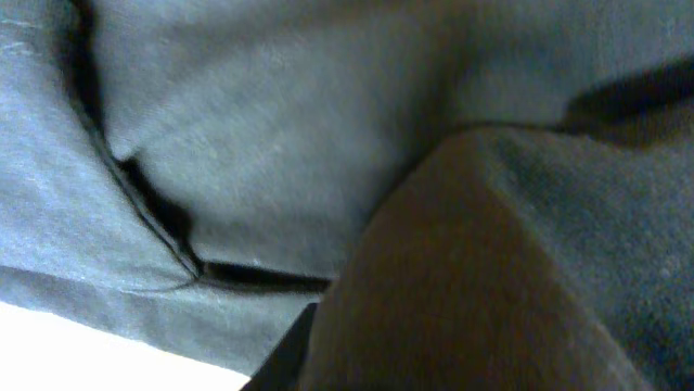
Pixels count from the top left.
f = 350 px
Work out how far the spot at pixel (508, 149) is from the camera's viewpoint. -> roughly 9.0 centimetres
please estimate depth for the spot at pixel (385, 353) -> roughly 6.4 centimetres
Guess how far the spot at pixel (598, 206) is from the lens. -> roughly 8.7 centimetres
